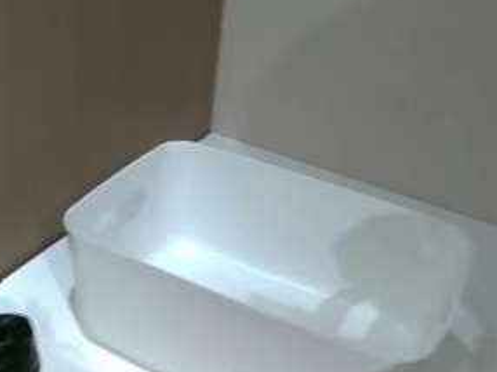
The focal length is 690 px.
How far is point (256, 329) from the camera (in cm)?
47.9
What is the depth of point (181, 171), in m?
0.686
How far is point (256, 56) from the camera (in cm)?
88.1
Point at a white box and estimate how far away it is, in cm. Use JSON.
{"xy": [268, 287], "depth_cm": 67.9}
